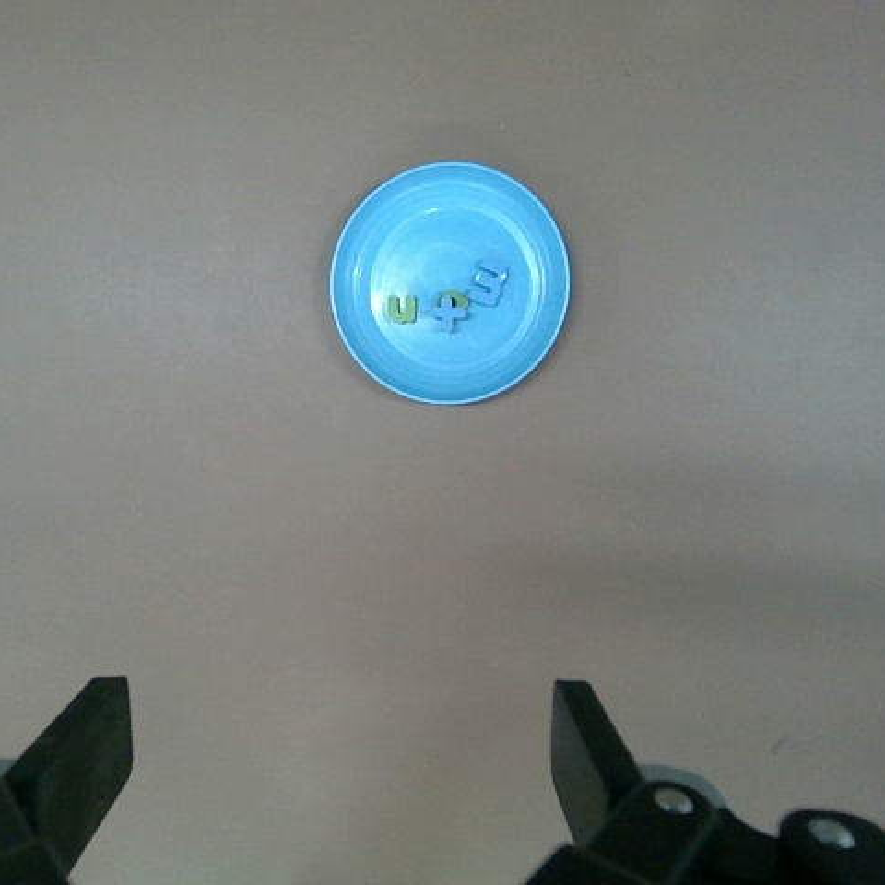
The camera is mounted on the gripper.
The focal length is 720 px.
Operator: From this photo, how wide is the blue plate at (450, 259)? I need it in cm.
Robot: 19.9 centimeters
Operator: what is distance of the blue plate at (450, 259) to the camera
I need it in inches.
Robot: 24.1 inches
